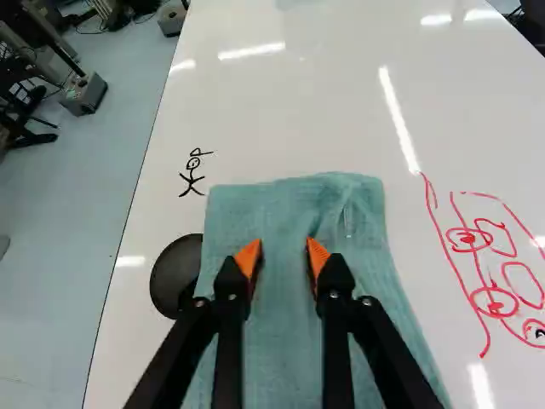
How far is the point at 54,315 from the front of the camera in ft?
3.391

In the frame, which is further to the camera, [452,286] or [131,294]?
[131,294]

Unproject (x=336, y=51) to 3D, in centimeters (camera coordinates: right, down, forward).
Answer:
(9.2, -26.2, 32.7)

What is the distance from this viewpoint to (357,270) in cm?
17.5

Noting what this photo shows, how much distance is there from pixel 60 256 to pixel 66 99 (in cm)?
137.0

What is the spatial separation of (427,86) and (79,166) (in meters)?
2.079

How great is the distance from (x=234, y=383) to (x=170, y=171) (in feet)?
0.843

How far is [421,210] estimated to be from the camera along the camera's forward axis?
0.195m

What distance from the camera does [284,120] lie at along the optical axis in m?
0.280

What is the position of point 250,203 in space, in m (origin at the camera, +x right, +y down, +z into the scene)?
(-0.031, -0.010, 0.212)

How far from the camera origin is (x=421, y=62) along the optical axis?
0.281 m

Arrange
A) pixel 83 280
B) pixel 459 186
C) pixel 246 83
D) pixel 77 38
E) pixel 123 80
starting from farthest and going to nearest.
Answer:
pixel 77 38 → pixel 123 80 → pixel 83 280 → pixel 246 83 → pixel 459 186

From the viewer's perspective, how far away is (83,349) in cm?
94.3

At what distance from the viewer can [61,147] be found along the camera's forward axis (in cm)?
160.8

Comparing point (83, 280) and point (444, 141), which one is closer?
point (444, 141)

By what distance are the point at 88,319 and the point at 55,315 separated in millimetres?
228

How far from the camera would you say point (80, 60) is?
87.65 inches

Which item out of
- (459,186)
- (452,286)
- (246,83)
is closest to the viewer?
(452,286)

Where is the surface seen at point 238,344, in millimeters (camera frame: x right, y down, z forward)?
(-20, 65, 99)

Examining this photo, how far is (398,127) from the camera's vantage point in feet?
0.791

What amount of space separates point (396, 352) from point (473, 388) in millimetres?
108

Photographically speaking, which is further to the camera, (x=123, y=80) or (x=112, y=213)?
(x=123, y=80)

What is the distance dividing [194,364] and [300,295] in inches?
3.58
